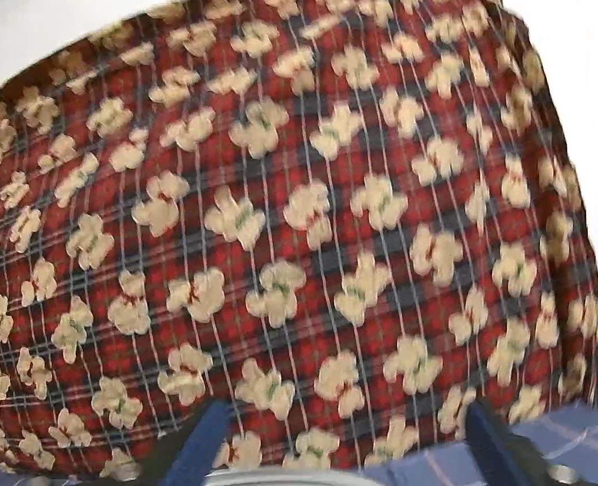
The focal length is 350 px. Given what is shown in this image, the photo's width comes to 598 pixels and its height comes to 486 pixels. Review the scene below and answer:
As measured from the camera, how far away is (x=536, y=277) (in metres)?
0.422

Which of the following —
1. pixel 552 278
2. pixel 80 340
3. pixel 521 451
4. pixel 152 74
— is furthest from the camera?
pixel 152 74

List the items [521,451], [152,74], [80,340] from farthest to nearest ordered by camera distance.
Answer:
1. [152,74]
2. [80,340]
3. [521,451]

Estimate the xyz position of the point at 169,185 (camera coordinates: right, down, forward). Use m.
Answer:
(-0.162, -0.076, 0.415)

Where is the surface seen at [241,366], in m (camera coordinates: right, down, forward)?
(-0.071, 0.144, 0.396)

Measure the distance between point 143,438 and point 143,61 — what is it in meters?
0.551

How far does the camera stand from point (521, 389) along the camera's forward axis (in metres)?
0.390

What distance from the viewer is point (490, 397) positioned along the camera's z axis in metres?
0.390

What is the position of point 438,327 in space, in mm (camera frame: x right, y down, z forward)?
(175, 104, 406)

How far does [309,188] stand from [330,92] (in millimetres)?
152

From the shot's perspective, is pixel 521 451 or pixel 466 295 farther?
pixel 466 295

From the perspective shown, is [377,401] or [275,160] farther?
[275,160]

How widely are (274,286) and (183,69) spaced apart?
371mm

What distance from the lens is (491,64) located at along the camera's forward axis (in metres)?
0.493

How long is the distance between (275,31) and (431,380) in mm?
581

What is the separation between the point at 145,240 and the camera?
0.405m

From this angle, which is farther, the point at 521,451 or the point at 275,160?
the point at 275,160

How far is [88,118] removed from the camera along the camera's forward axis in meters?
0.464

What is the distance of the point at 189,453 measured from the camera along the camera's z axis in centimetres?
7.8

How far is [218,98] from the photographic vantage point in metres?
0.446

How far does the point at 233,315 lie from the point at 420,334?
23.0 cm

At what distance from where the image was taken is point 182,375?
1.268 feet

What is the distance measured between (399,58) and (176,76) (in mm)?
344
